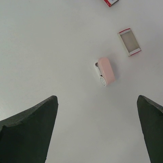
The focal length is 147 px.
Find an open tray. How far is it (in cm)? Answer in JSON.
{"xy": [129, 42], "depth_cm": 38.8}
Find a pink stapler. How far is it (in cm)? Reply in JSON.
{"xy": [105, 71], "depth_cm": 32.4}
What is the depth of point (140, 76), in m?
0.389
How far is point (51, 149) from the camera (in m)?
0.308
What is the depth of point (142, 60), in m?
0.395
